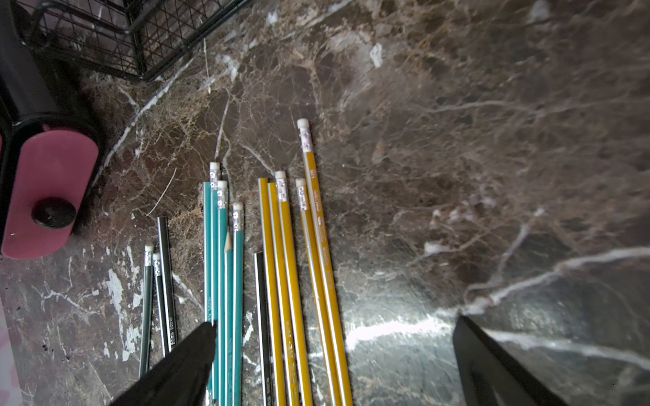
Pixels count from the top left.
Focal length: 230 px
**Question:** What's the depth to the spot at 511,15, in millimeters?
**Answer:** Around 103 millimeters

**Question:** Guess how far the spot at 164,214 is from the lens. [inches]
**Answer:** Around 8.5 inches

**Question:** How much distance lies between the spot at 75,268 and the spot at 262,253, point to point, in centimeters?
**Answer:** Around 32.5 centimeters

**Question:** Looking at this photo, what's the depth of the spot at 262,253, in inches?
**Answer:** Around 6.7 inches

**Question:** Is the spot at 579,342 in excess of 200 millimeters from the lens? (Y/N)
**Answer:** N

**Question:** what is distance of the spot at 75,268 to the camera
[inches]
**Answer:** Around 12.1 inches

